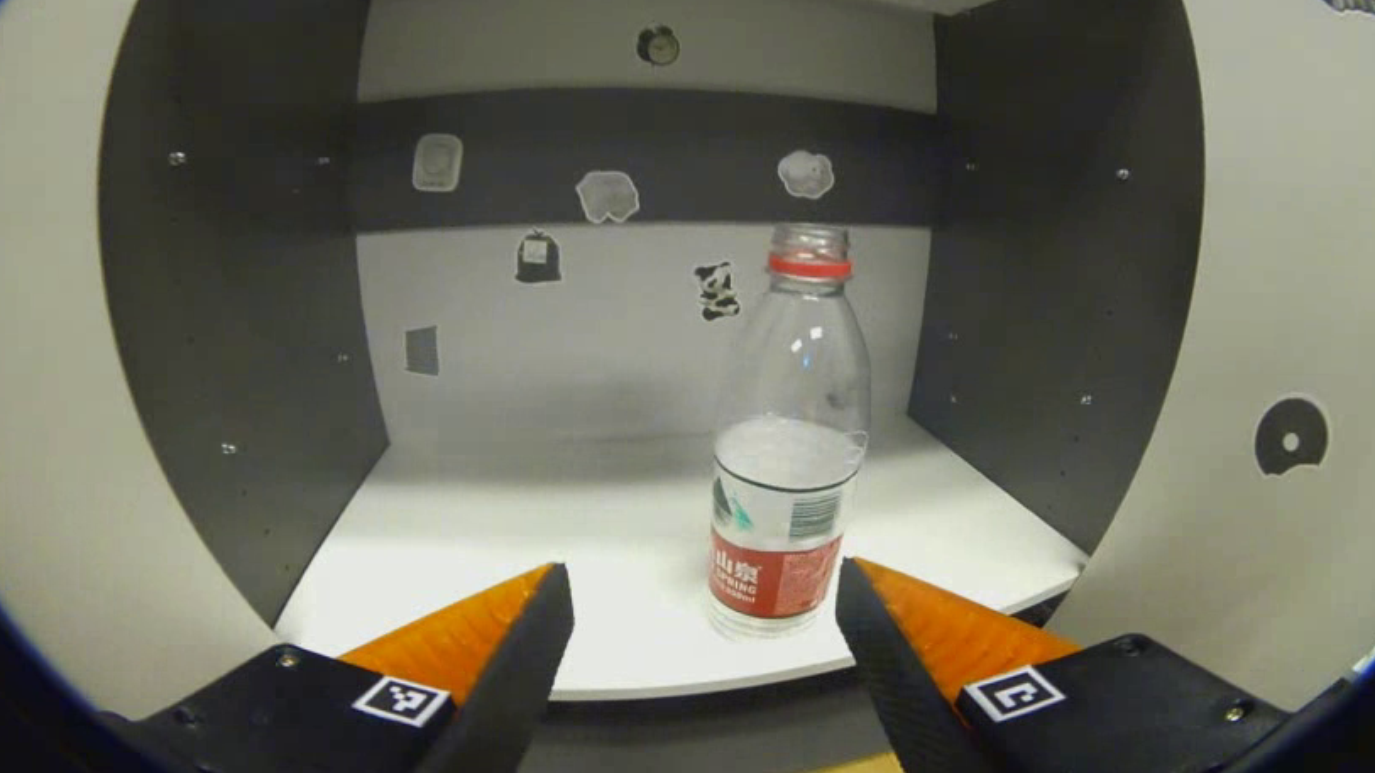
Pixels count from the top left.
In camera coordinates, the bottle at x=795, y=401 has a depth of 20.2 cm.
The real-world width of the bottle at x=795, y=401 is close to 6.1 cm.
